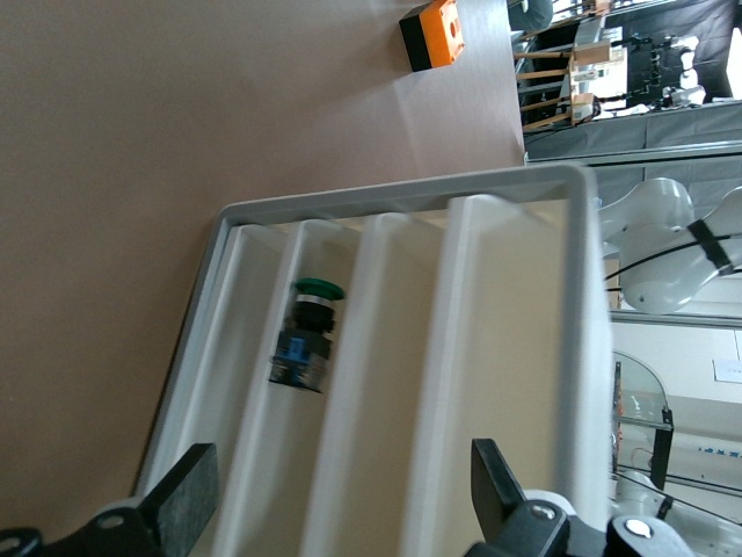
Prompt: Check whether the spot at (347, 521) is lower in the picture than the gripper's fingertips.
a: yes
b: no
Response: a

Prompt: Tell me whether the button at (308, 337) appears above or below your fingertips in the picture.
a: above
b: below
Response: a

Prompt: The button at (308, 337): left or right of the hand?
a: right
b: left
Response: b

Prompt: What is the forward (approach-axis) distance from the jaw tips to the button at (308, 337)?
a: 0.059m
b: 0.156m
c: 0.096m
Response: b

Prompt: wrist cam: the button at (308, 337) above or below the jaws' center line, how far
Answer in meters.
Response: Up 0.011m.

